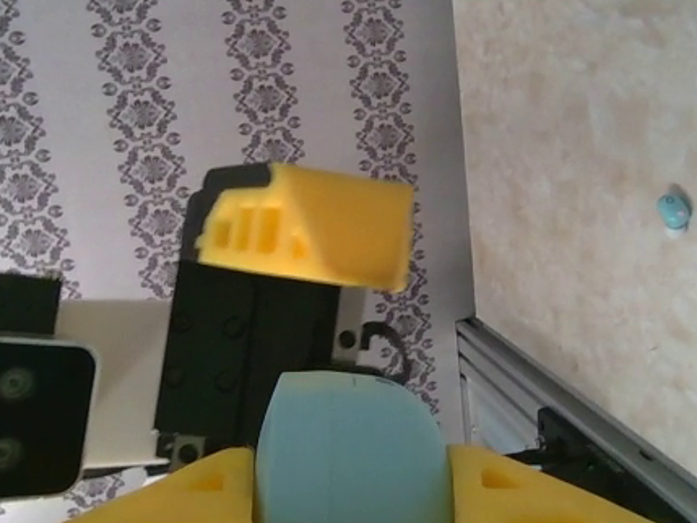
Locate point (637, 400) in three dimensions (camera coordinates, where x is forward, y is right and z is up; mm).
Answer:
(476, 215, -103)

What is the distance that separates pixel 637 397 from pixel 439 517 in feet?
1.493

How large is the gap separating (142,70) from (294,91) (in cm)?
16.5

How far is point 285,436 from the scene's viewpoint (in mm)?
81

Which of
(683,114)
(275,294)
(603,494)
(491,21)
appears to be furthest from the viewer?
(491,21)

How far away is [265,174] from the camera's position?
153 millimetres

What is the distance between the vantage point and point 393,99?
2.442 ft

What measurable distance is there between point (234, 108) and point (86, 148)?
0.536ft

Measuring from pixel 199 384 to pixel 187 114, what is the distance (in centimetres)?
54.9

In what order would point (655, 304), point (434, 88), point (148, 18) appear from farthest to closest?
1. point (434, 88)
2. point (148, 18)
3. point (655, 304)

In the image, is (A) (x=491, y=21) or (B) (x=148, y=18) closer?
(A) (x=491, y=21)

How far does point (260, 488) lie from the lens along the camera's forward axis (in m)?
0.077

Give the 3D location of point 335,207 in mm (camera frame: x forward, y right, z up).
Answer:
(135, -3, 12)

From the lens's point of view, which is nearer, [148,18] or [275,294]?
[275,294]

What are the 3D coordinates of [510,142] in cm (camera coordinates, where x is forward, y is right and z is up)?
(59.8, 15.3, 11.3)

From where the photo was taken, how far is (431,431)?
0.280 feet

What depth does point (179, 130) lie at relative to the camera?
2.285ft

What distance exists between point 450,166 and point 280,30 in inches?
10.13

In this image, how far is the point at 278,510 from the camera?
0.240ft

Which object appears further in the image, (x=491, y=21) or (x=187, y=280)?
(x=491, y=21)

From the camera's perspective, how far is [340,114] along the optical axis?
73.4 centimetres

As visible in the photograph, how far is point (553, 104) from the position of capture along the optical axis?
20.28 inches
